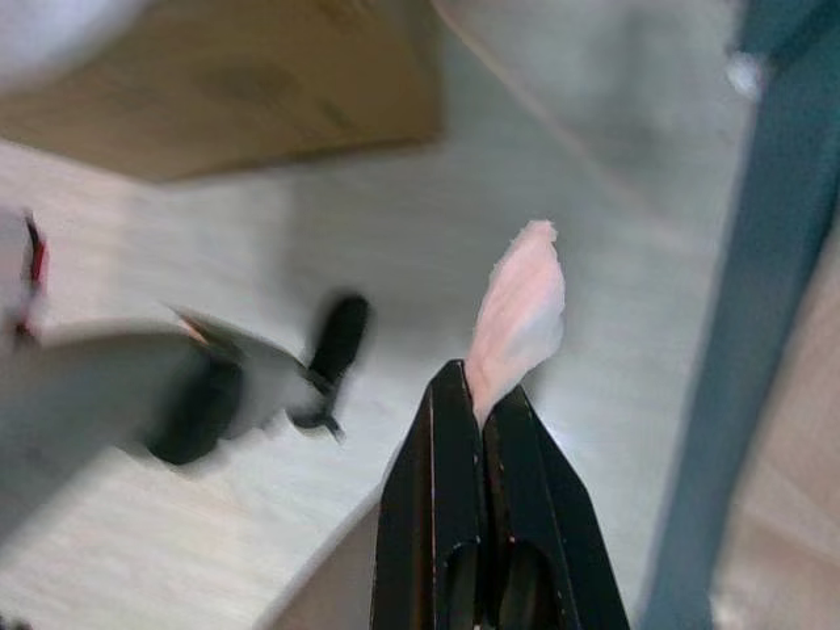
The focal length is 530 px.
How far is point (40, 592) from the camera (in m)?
0.791
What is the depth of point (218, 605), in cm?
71.0
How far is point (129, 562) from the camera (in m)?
0.770
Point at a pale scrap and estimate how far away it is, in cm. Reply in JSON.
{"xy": [520, 307], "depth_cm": 8.3}
